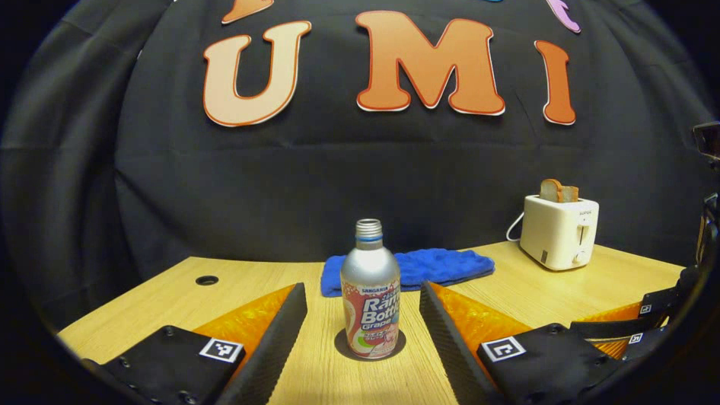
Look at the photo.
Of the dark round coaster located at x=344, y=346 and the white toaster located at x=559, y=230, nearest the camera position is the dark round coaster.
The folded blue towel located at x=438, y=266 appears at a camera distance of 44.9 centimetres.
By my estimate, the point at x=428, y=353 is 23.0 centimetres from the camera.
The white toaster located at x=559, y=230 and the folded blue towel located at x=438, y=266 sit about 26.7 centimetres from each other.
Measured from the camera, the point at x=498, y=330 is 8.3 centimetres away.
The point at x=208, y=283 appears at a camera distance of 40.4 centimetres.
